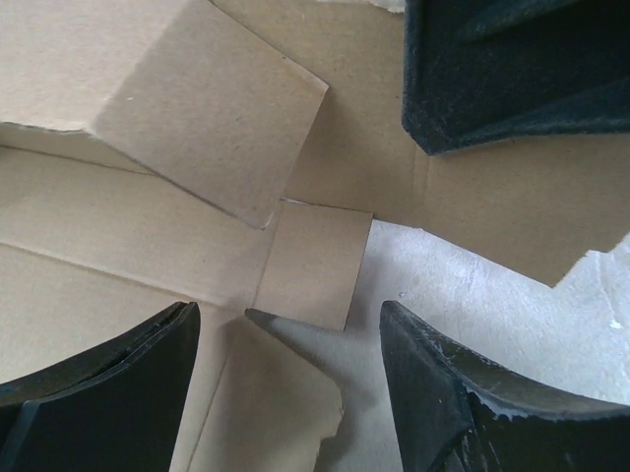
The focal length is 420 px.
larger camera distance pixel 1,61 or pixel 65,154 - Pixel 65,154.
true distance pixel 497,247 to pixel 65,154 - 0.21 m.
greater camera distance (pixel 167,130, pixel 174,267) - Pixel 174,267.
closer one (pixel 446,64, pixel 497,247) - Pixel 446,64.
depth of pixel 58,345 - 0.19 m.
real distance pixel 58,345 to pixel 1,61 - 0.13 m.
